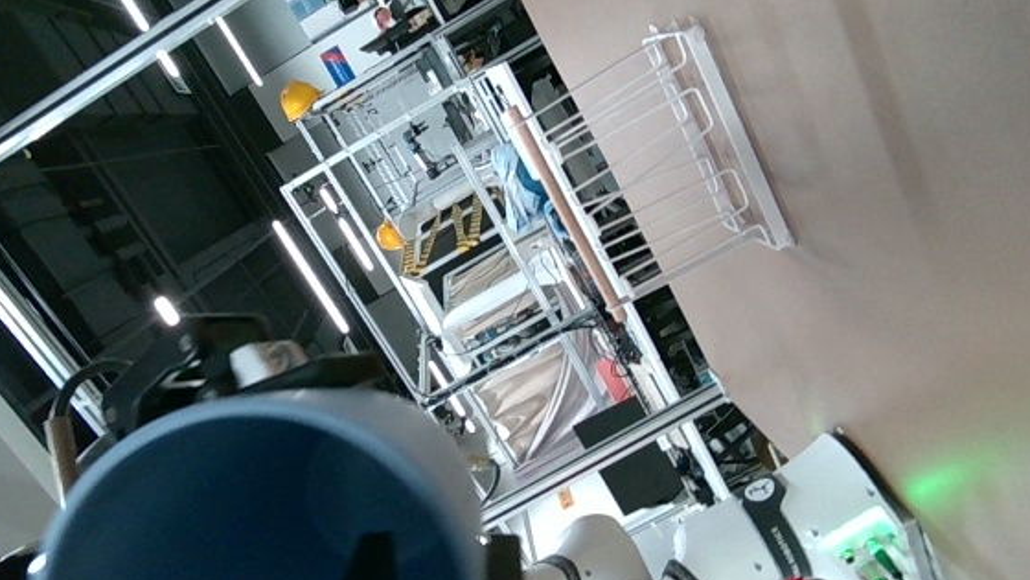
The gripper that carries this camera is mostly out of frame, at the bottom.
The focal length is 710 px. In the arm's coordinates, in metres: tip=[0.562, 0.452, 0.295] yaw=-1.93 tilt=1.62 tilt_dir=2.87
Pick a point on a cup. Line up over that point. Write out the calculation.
Cup: pixel (241, 568)
Where the gripper would land: (437, 571)
Gap right in the image ≈ -0.015 m
Gap up in the image ≈ -0.020 m
Image right, in the arm's axes = (cos(yaw), sin(yaw)) = (cos(-1.93), sin(-1.93)) = (-0.352, -0.936)
Image up, in the arm's axes = (-sin(yaw), cos(yaw)) = (0.936, -0.352)
Move = gap right · image right + gap up · image up = -0.015 · (-0.352, -0.936) + (-0.020) · (0.936, -0.352) = (-0.013, 0.021) m
Goal = tip + move = (0.562, 0.452) + (-0.013, 0.021) = (0.549, 0.473) m
Distance to move = √((-0.013)² + 0.021²) = 0.025 m
Lined up before moving (within 0.02 m)? 0.025 ≥ 0.02, so no
